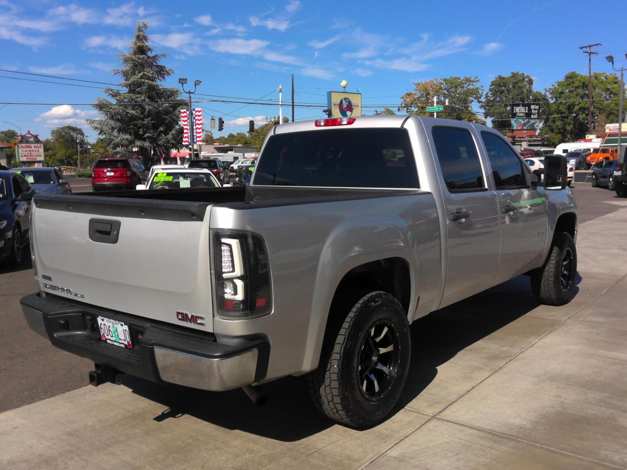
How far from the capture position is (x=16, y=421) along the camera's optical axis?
390 cm

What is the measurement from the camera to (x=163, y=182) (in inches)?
512

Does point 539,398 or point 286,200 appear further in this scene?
point 539,398

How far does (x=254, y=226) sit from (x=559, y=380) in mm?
2831

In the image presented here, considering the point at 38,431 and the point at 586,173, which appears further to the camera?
the point at 586,173

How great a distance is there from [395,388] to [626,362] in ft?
7.27

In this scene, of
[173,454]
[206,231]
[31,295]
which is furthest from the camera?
[31,295]

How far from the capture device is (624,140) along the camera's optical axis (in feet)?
185

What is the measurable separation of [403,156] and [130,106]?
39722 millimetres

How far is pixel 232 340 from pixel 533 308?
15.2ft

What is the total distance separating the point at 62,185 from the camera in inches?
601

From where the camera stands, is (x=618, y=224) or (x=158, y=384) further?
(x=618, y=224)

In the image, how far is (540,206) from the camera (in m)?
5.80

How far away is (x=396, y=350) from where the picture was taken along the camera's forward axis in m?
3.86

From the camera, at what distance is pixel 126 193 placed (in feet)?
15.5

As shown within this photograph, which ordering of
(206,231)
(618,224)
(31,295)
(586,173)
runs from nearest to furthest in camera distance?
(206,231)
(31,295)
(618,224)
(586,173)

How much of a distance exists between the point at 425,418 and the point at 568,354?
6.02 feet

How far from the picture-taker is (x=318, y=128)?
5070 millimetres

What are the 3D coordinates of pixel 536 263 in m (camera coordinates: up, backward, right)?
(-0.29, -6.00, 2.22)

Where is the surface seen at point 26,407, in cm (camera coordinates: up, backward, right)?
(-117, -414, -195)

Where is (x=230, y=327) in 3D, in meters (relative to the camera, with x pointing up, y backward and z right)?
(-0.44, -2.91, -0.40)

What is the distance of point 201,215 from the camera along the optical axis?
289 centimetres

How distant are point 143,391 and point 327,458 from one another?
1709 mm
